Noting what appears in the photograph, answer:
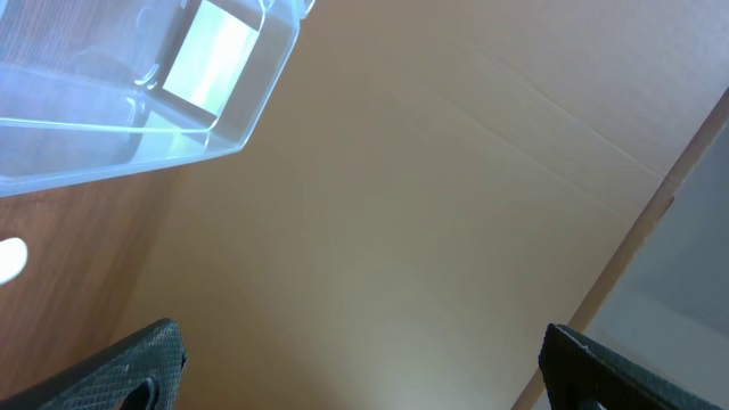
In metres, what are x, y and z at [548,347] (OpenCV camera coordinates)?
(0.047, 0.036, 0.092)

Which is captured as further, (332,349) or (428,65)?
(332,349)

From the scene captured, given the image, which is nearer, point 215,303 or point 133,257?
point 133,257

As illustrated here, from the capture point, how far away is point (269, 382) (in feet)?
2.131

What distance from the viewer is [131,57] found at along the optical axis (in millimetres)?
298

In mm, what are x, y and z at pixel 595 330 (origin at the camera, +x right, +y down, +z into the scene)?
(391, 213, 613)

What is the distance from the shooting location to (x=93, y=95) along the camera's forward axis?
0.905 feet

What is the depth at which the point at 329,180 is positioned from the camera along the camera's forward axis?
1.912 feet

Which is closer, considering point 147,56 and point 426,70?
point 147,56

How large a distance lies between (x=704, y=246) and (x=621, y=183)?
165mm

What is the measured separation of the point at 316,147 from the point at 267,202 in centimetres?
11.7

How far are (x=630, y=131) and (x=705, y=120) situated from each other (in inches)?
4.56

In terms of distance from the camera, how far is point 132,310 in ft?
2.031

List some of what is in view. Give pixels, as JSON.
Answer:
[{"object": "white spoon bowl", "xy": [9, 260]}]

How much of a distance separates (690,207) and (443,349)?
456 mm

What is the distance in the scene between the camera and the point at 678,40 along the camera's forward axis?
1.838 ft

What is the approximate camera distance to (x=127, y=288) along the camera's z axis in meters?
0.603

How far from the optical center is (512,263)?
0.614 m
